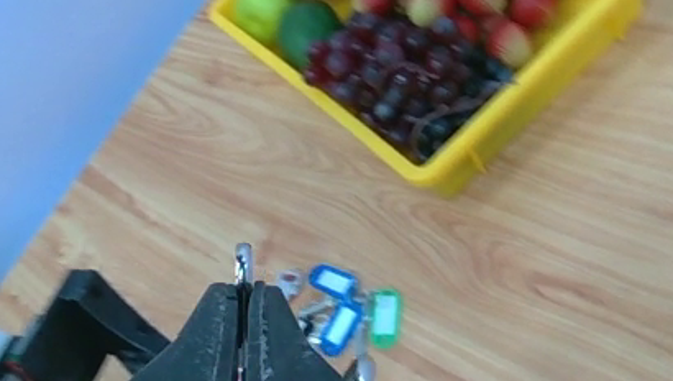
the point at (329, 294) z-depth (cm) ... 58.9
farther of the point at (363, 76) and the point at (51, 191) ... point at (51, 191)
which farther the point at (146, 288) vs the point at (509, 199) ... point at (146, 288)
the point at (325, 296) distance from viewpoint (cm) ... 59.2
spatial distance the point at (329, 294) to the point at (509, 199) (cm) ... 16.2
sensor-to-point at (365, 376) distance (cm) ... 54.2
